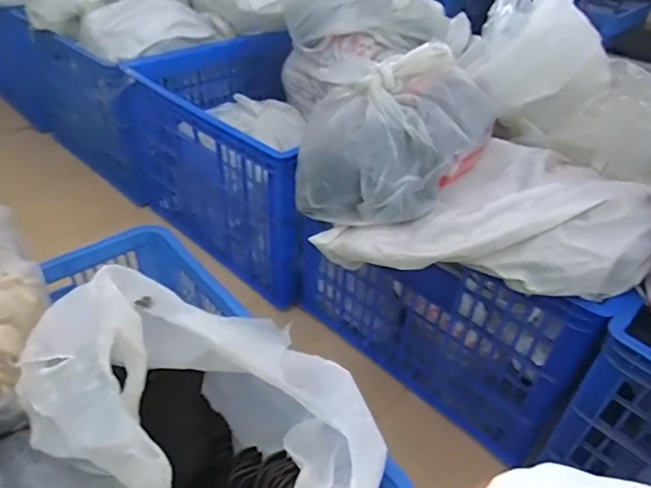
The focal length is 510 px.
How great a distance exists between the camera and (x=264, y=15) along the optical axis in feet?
5.53

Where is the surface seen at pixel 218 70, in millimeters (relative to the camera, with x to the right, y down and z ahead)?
(-369, -594, 1748)

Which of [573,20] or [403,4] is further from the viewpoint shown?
[403,4]

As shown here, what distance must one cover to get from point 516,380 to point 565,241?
381mm

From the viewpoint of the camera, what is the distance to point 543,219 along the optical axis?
82.6 centimetres

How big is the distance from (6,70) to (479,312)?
90.43 inches

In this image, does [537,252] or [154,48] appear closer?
[537,252]

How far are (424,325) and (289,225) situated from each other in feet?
1.37

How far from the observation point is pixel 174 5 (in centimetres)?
169.8

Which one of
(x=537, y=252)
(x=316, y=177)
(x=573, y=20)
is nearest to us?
(x=537, y=252)

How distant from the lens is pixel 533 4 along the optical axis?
3.695ft

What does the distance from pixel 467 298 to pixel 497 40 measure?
0.57 metres

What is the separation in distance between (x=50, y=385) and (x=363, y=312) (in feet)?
2.90

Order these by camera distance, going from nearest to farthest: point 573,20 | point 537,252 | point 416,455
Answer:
1. point 537,252
2. point 573,20
3. point 416,455

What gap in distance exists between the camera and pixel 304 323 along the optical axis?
1.47 metres

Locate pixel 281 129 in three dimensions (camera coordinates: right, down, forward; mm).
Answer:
(-134, -348, 1547)

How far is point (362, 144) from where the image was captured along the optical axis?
0.88m

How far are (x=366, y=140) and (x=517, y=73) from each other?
400mm

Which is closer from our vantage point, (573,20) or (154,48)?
(573,20)

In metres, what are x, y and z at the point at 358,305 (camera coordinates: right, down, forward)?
(0.088, 0.163, 1.334)

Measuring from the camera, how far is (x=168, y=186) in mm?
1681

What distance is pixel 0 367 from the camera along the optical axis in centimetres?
57.6

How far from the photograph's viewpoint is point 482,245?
0.82 metres
